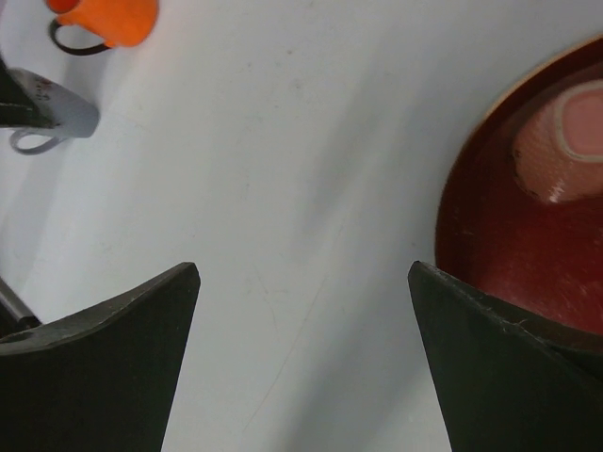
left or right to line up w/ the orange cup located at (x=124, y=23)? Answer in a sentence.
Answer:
I'm going with left.
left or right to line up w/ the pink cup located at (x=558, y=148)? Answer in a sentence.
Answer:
I'm going with right.
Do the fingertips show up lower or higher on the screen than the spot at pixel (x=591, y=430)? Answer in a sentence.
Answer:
The fingertips are higher in the picture.
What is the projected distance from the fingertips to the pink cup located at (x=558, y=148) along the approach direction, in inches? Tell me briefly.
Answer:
Roughly 3.0 in ahead of the tips.
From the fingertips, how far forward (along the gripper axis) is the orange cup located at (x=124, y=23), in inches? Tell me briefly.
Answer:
14.2 in.
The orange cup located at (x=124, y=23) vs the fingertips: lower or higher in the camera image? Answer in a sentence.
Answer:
The orange cup located at (x=124, y=23) is higher in the camera image.
